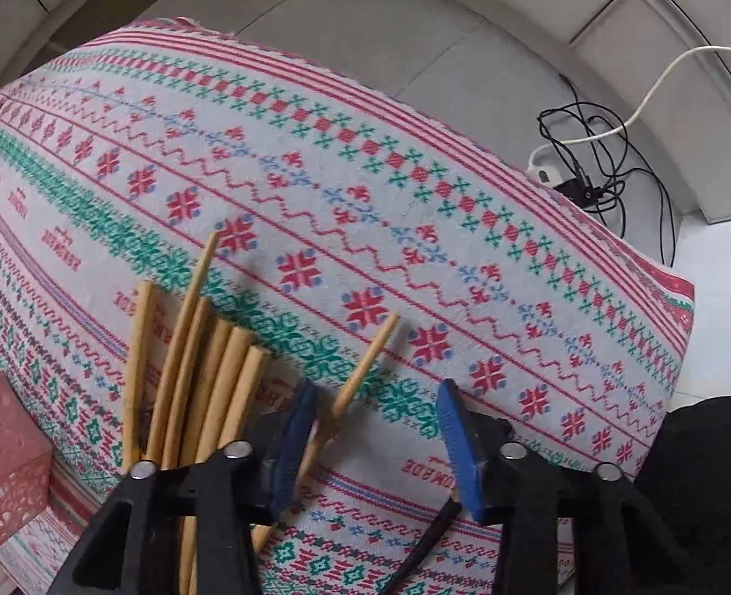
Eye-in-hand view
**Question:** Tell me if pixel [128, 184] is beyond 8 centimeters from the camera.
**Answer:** Yes

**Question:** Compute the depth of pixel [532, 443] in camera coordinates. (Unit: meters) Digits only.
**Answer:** 0.12

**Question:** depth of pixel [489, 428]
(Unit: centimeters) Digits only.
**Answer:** 8

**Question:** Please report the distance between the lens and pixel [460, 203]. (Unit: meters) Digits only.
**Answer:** 0.12

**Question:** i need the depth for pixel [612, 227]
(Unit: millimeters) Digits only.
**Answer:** 414

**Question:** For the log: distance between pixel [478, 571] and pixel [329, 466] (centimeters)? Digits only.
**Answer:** 10

